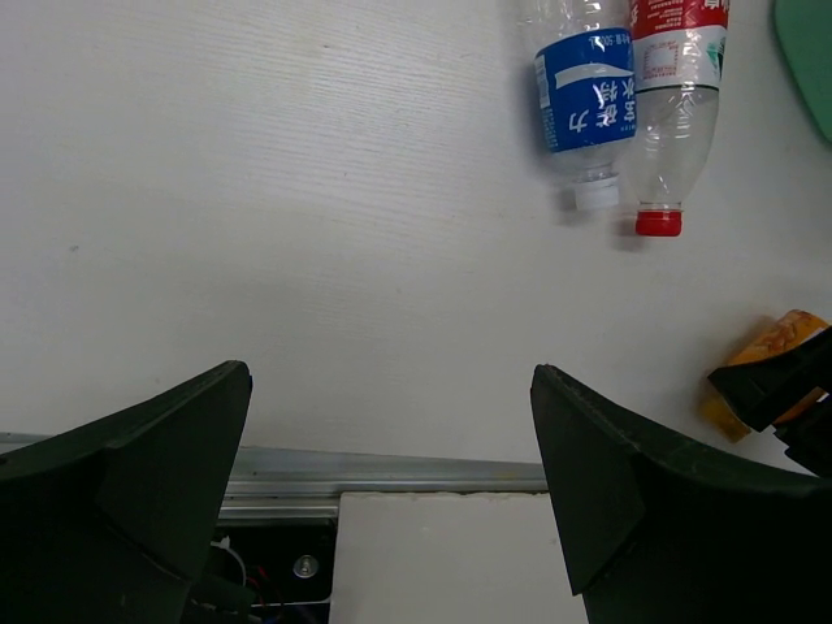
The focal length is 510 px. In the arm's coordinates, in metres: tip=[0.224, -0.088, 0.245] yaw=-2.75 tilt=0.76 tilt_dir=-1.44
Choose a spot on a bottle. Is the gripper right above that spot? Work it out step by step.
Bottle: pixel (680, 33)
Spot straight below the gripper: (325, 292)
Offset right in the image ≈ 0.233 m
Offset up in the image ≈ 0.173 m
Image right, in the arm's axes = (cos(yaw), sin(yaw)) = (cos(-2.75), sin(-2.75)) = (-0.924, -0.382)
Image up, in the arm's axes = (-sin(yaw), cos(yaw)) = (0.382, -0.924)
Move = offset right × image right + offset up × image up = 0.233 × (-0.924, -0.382) + 0.173 × (0.382, -0.924) = (-0.149, -0.249) m
Goal = tip + move = (0.224, -0.088) + (-0.149, -0.249) = (0.075, -0.337) m
Distance to move = √((-0.149)² + (-0.249)²) = 0.290 m
Lined up (within 0.02 m)? 0.290 ≥ 0.02, so no
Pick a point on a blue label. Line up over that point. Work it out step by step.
Blue label: pixel (585, 70)
Spot straight below the gripper: (325, 292)
Offset right in the image ≈ 0.164 m
Offset up in the image ≈ 0.145 m
Image right, in the arm's axes = (cos(yaw), sin(yaw)) = (cos(-2.75), sin(-2.75)) = (-0.924, -0.382)
Image up, in the arm's axes = (-sin(yaw), cos(yaw)) = (0.382, -0.924)
Move = offset right × image right + offset up × image up = 0.164 × (-0.924, -0.382) + 0.145 × (0.382, -0.924) = (-0.096, -0.197) m
Goal = tip + move = (0.224, -0.088) + (-0.096, -0.197) = (0.128, -0.285) m
Distance to move = √((-0.096)² + (-0.197)²) = 0.219 m
Lined up already (within 0.02 m)? 0.219 ≥ 0.02, so no
